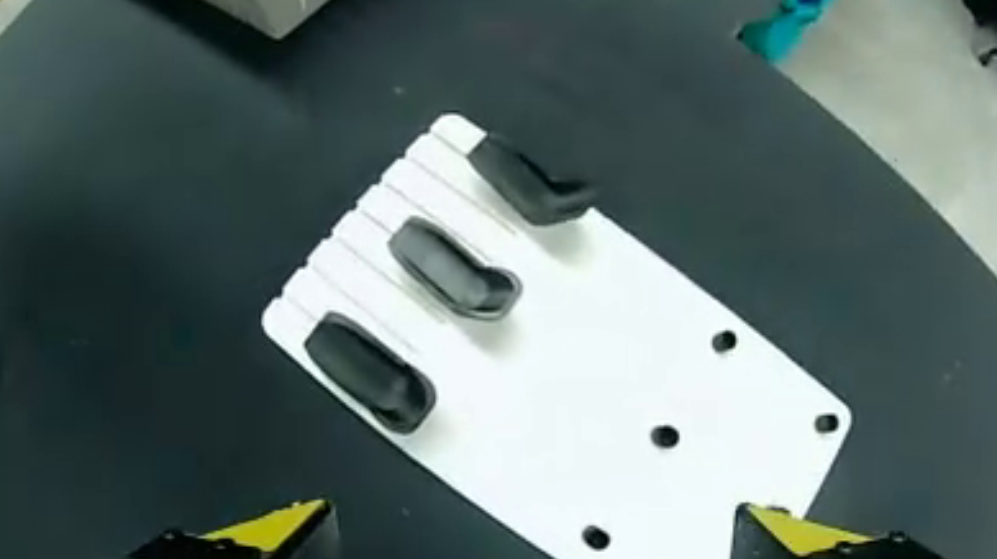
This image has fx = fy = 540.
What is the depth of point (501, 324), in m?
0.269
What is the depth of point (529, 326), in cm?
27.0
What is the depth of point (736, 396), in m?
0.273
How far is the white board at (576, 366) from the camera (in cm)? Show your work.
Real size ≈ 15.8 cm
Edges: (474, 503), (657, 259)
Apparent size = √((657 − 474)² + (503 − 259)²) = 305 px
Distance = focal length × real size ÷ apparent size = 540 × 15.8 ÷ 305 = 28.0 cm
